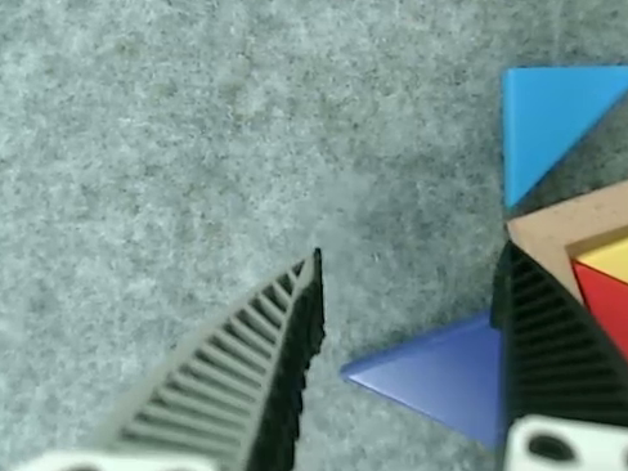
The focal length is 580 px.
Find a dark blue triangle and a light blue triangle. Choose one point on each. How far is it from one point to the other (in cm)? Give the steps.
Dark blue triangle: at (443, 372), depth: about 14.5 cm
Light blue triangle: at (552, 115), depth: about 14.3 cm
Difference in the image plane: about 6.9 cm
Depth difference = 14.5 - 14.3 = 0.2 cm
Total distance = sqrt(difference in the image plane^2 + depth difference^2) = sqrt(6.9^2 + 0.2^2) = 6.9 cm
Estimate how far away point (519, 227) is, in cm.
14.4
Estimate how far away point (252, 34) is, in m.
0.16
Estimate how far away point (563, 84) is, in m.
0.14
